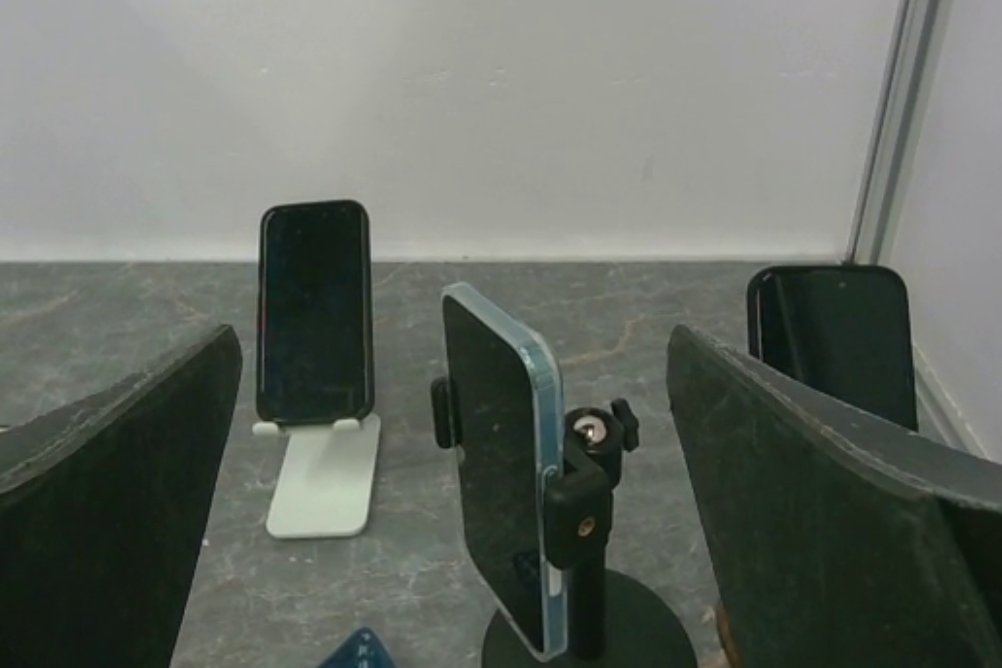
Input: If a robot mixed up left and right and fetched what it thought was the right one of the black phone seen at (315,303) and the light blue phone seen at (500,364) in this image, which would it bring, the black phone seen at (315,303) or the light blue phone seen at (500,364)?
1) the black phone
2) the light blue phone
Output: 1
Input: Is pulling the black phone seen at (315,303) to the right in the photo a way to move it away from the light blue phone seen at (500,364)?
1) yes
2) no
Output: 2
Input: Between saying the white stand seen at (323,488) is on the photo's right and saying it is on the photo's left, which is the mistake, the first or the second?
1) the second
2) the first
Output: 2
